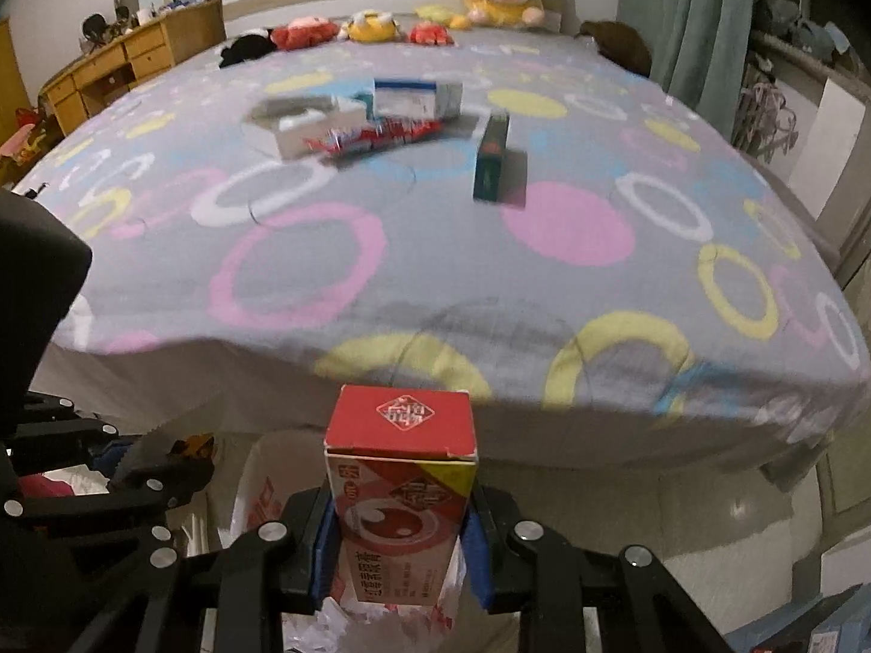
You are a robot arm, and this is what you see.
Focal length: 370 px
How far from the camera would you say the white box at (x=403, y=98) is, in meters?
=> 0.267 m
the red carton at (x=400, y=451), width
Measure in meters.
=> 0.032 m
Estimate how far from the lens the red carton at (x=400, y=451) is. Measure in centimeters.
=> 7.6 cm
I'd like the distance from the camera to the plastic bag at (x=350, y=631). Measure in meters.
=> 0.276 m
